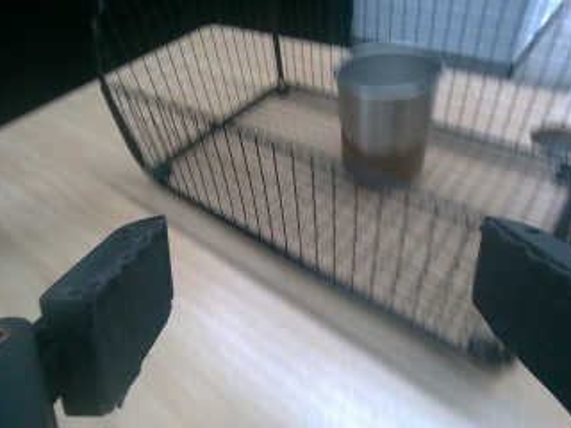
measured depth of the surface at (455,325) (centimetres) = 23
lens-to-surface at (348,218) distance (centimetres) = 30
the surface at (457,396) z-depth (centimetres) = 20
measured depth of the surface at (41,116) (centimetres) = 49
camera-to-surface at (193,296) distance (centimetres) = 27
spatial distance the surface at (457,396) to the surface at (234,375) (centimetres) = 12
